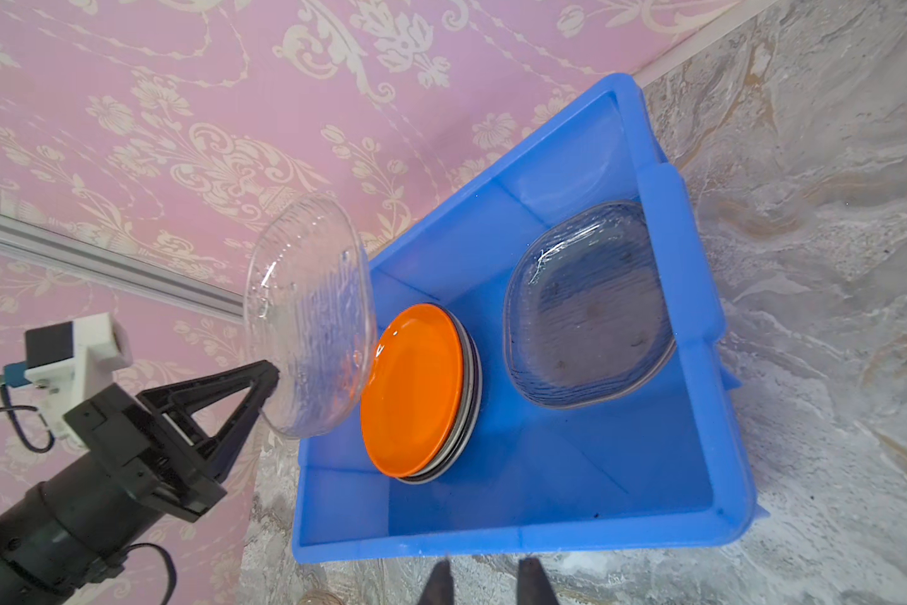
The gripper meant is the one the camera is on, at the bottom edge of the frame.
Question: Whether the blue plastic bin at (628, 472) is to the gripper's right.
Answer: yes

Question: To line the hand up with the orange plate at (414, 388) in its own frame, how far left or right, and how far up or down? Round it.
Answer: It's 6 cm left and 13 cm down.

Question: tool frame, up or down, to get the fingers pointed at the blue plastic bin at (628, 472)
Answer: The gripper should go down.

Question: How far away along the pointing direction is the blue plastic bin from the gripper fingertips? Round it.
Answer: 15 cm forward.

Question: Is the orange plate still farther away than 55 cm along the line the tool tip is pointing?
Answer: no

